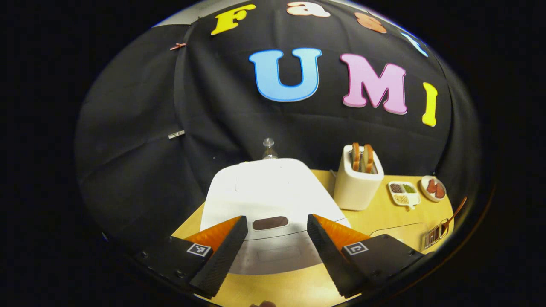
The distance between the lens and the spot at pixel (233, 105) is 59.5 cm.
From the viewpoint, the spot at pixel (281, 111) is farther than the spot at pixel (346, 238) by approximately 50.2 cm.
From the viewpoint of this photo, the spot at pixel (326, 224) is 11.4 cm away.
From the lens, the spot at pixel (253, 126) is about 63.7 cm away.
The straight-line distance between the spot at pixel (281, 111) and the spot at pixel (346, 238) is 58.9 cm.
